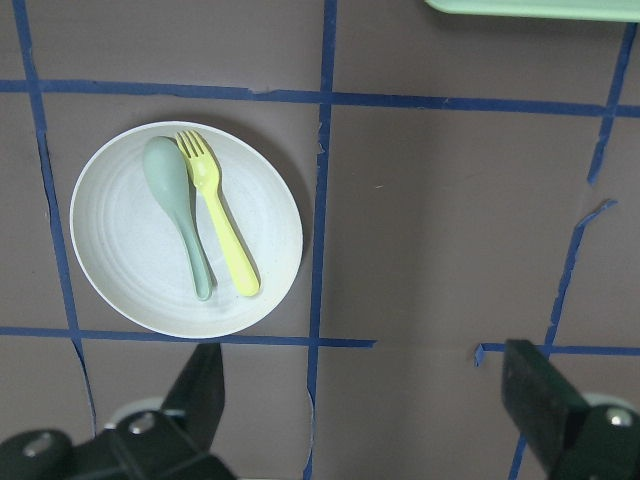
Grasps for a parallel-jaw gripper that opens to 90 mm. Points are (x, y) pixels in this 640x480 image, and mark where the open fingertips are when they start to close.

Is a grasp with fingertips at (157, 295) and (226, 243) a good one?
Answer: No

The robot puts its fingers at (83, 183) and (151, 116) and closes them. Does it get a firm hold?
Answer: No

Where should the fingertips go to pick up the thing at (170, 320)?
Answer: [[158, 222], [241, 209]]

